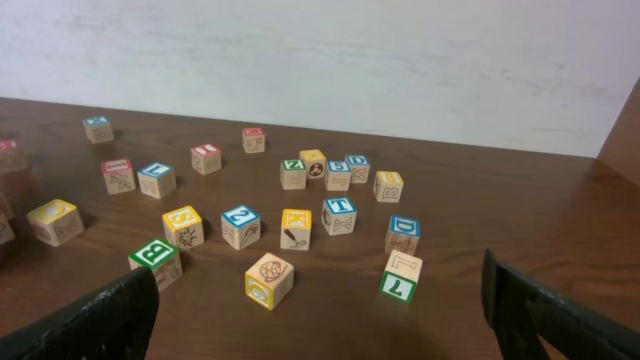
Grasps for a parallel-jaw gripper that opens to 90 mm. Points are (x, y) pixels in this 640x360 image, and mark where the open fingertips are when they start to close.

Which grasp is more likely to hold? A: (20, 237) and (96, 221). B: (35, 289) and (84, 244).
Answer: A

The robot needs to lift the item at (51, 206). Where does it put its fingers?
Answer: [[21, 235], [96, 224]]

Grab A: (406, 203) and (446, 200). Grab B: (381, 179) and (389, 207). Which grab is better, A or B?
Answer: B

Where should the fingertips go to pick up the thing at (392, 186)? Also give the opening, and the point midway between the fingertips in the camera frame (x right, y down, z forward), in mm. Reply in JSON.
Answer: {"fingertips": [[368, 184], [405, 201]], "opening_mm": 56, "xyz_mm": [94, 19, 438]}

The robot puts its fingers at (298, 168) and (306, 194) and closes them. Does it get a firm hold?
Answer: No

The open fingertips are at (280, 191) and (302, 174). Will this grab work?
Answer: No

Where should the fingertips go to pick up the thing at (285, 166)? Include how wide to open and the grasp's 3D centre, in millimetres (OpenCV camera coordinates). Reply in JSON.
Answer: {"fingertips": [[272, 177], [311, 186]], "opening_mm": 54, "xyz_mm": [-34, 5, 436]}

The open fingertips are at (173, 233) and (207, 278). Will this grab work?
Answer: No

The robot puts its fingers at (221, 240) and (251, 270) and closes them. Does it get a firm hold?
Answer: No

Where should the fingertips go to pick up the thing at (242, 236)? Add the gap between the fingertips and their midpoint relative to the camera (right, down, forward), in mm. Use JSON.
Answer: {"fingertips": [[215, 253], [262, 217]], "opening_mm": 71, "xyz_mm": [-80, 58, 341]}

